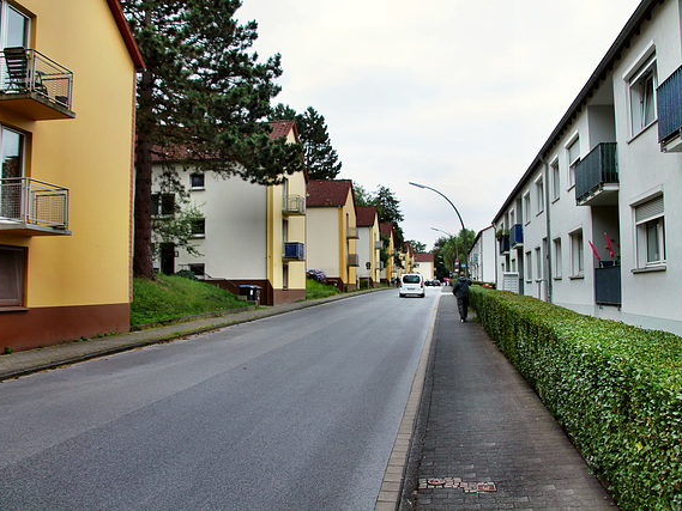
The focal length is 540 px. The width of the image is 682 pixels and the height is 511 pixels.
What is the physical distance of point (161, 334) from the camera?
14698 millimetres

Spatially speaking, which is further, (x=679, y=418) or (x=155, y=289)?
(x=155, y=289)

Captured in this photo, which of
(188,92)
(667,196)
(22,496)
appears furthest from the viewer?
(188,92)

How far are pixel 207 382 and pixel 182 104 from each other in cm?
1276

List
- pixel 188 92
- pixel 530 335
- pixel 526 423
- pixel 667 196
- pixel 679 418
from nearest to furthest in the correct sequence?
pixel 679 418 < pixel 526 423 < pixel 530 335 < pixel 667 196 < pixel 188 92

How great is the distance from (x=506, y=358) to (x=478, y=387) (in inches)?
103

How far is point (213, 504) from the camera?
3912 millimetres

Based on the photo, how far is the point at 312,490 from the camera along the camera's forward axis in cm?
422

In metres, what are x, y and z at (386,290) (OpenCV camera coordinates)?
(4.96, 3.78, 58.84)

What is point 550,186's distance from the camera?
20013 mm

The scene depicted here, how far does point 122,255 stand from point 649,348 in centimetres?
1411

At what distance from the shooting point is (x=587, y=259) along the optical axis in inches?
603

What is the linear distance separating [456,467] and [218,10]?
1749 cm

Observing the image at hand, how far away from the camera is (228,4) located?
18.2 meters

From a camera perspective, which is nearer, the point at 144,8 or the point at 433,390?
the point at 433,390

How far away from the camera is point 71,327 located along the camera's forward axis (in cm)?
1322

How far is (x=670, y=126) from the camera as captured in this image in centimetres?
846

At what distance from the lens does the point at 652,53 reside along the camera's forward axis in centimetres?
1013

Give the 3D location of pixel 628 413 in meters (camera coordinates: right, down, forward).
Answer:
(1.84, 1.01, 3.44)

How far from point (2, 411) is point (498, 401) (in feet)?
20.4

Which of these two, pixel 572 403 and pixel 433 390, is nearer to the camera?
pixel 572 403

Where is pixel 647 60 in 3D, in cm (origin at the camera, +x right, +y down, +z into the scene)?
(594, -378, 1040)

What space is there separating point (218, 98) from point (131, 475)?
15.2 metres
